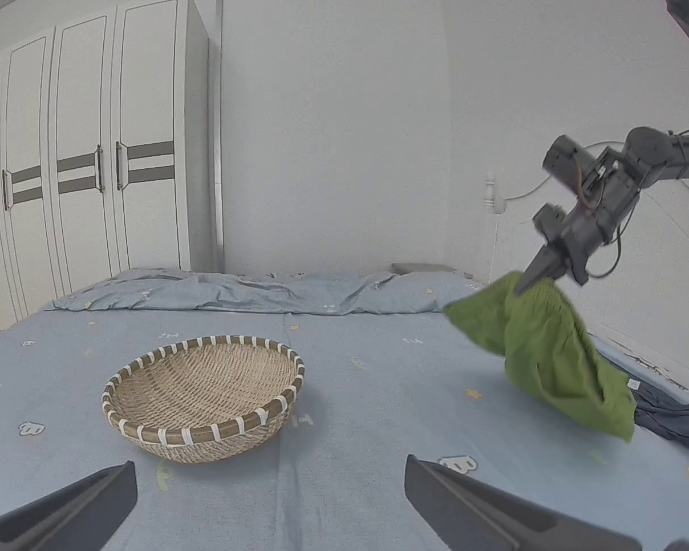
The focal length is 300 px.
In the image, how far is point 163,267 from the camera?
4.228 feet

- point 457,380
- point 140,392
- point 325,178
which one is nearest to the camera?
point 140,392

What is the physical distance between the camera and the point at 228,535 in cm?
19.5

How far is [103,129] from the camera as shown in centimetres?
108.5

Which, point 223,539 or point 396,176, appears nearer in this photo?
point 223,539

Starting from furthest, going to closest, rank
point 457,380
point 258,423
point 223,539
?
1. point 457,380
2. point 258,423
3. point 223,539

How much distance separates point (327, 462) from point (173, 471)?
0.188 meters

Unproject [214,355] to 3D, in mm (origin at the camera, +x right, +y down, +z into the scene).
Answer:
(-228, 140, 475)

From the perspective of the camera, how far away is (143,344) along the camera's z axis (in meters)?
0.567

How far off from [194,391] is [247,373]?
0.317ft

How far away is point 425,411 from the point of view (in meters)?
0.447

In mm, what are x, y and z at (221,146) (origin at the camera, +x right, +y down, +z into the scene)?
(-734, -840, 1702)

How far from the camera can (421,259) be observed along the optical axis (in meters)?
2.128

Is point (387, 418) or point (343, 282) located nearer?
point (387, 418)

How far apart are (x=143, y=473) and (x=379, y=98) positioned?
2202 millimetres

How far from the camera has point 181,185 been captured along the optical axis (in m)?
1.242

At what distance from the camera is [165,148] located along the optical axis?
3.903 feet

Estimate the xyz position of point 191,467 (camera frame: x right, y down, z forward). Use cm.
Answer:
(-17.0, 22.4, 26.7)

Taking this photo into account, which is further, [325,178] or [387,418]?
[325,178]

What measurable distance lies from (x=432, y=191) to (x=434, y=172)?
0.426 feet

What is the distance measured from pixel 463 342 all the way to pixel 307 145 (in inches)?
61.24

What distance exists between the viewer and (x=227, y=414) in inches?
14.97

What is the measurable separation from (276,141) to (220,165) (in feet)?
1.258
